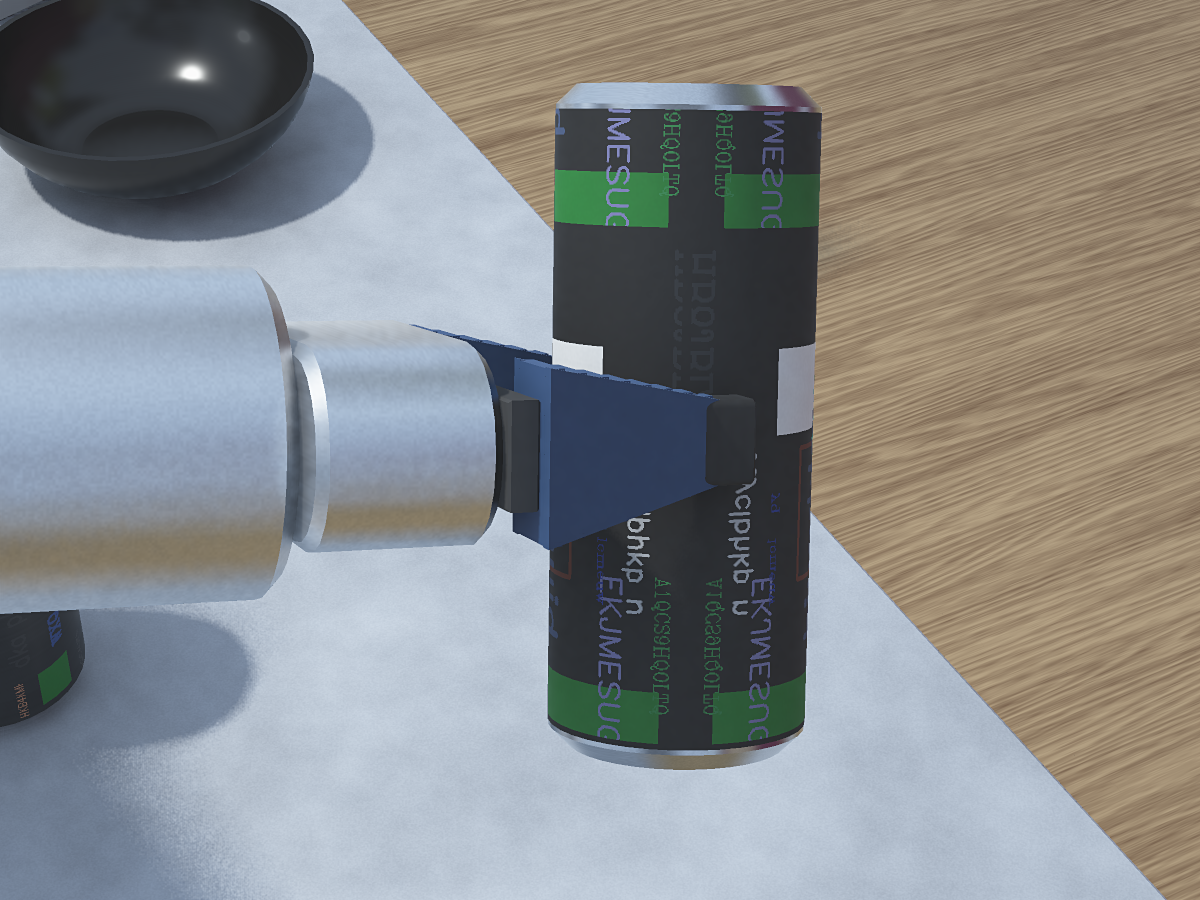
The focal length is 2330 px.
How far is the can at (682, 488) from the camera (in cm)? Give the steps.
Physical size ≈ 13.3 cm
Edges: (678, 769), (689, 83)
Size in pixels = sqrt((689 - 678)^2 + (769 - 83)^2) = 686 px
Depth = focal length * physical size / size in pixels = 2330 * 13.3 / 686 = 45.2 cm
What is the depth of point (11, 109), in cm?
108.9
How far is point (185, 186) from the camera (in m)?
1.04
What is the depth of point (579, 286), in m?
0.45
